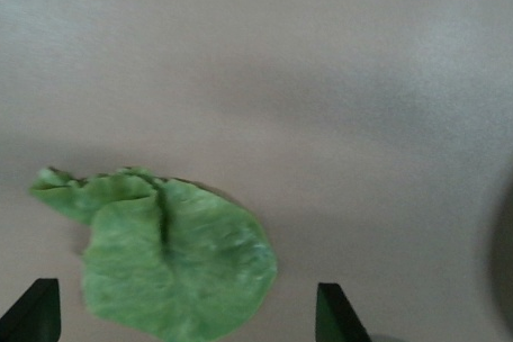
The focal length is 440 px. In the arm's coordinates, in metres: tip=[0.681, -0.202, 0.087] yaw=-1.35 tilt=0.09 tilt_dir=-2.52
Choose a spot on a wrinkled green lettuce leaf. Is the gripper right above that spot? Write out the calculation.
Wrinkled green lettuce leaf: at (181, 268)
Going straight down, the gripper lands at: (192, 222)
Gap right in the image ≈ -0.007 m
Gap up in the image ≈ -0.028 m
Image right, in the arm's axes = (cos(yaw), sin(yaw)) = (cos(-1.35), sin(-1.35)) = (0.219, -0.976)
Image up, in the arm's axes = (-sin(yaw), cos(yaw)) = (0.976, 0.219)
Move = gap right × image right + gap up × image up = -0.007 × (0.219, -0.976) + (-0.028) × (0.976, 0.219) = (-0.029, 0.001) m
Goal = tip + move = (0.681, -0.202) + (-0.029, 0.001) = (0.652, -0.201) m
Length of the move = √((-0.029)² + 0.001²) = 0.029 m
Lined up (within 0.02 m)? 0.029 ≥ 0.02, so no
